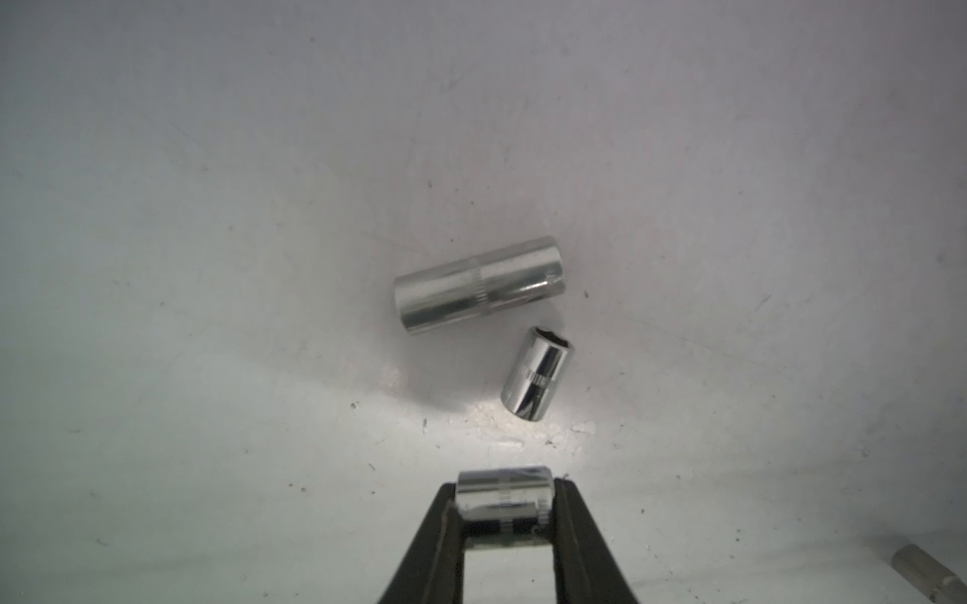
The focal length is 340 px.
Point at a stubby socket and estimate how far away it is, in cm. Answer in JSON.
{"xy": [539, 379], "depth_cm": 10.5}
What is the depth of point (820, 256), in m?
0.115
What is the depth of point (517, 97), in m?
0.093
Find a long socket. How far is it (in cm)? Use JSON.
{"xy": [479, 285], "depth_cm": 9.7}
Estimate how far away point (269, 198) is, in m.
0.093
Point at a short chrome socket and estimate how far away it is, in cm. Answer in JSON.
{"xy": [502, 486], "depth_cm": 7.9}
